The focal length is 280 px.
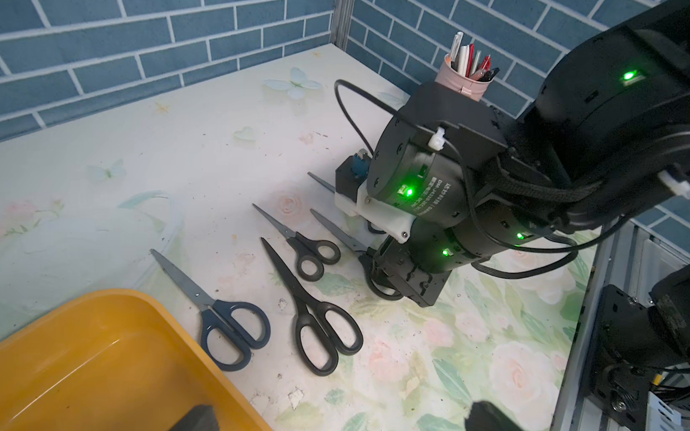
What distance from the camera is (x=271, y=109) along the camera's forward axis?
516 mm

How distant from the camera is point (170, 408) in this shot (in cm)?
22.9

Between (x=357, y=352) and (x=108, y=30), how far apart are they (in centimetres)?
52.2

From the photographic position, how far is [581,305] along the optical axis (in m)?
0.41

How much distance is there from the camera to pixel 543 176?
0.512 feet

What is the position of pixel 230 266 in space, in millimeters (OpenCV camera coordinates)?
(-134, 56, 323)

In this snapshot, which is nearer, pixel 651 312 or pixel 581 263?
pixel 651 312

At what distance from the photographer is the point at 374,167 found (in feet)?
0.63

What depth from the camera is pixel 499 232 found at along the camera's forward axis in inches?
7.20

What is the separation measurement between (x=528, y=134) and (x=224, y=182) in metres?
0.35

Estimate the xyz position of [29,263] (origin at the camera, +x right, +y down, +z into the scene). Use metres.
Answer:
(-0.321, 0.045, 0.280)

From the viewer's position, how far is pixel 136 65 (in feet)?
1.50

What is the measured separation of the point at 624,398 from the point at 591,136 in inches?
13.85

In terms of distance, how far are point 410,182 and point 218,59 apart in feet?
1.77

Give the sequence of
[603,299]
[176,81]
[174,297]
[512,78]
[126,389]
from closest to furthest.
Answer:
[126,389] → [174,297] → [603,299] → [176,81] → [512,78]

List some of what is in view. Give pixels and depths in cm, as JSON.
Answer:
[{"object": "storage box", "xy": [55, 369], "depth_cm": 21.8}, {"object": "worktop", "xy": [121, 164], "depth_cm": 37.7}]

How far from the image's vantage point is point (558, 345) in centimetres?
35.5

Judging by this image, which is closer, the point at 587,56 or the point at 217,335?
the point at 587,56
